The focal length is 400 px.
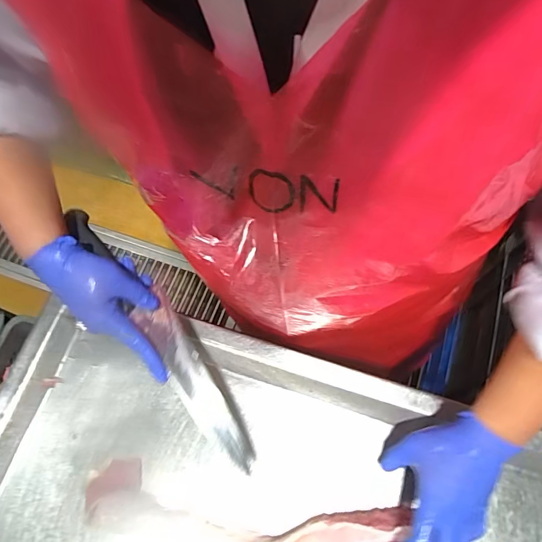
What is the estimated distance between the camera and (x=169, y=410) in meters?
0.51

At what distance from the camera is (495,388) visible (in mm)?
377

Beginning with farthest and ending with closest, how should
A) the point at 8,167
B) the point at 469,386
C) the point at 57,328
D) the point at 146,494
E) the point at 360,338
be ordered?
the point at 469,386, the point at 360,338, the point at 57,328, the point at 146,494, the point at 8,167

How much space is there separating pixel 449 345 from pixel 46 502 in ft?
3.32

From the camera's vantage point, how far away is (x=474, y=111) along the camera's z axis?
0.19m

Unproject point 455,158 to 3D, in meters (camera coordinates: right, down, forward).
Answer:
(0.098, -0.058, 0.214)

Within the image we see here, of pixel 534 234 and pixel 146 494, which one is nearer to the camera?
pixel 534 234

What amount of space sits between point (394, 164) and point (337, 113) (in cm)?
4.2

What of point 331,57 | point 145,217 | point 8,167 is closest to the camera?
point 331,57

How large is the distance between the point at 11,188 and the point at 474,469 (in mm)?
534

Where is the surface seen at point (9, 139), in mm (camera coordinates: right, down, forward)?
(-249, -123, 399)

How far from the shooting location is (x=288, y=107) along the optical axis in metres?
0.21

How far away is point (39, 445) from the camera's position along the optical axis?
0.50 m

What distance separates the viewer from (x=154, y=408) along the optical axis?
0.51m

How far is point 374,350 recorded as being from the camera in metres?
0.66

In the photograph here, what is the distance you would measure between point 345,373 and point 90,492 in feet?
1.13

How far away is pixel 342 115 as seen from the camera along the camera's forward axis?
21.1 centimetres

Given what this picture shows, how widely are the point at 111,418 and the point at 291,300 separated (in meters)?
0.31

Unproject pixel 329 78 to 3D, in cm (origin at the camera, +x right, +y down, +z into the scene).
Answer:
(2.9, -9.2, 20.2)

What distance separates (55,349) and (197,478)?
0.838ft

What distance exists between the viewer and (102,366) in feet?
1.76

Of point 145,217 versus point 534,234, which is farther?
point 145,217
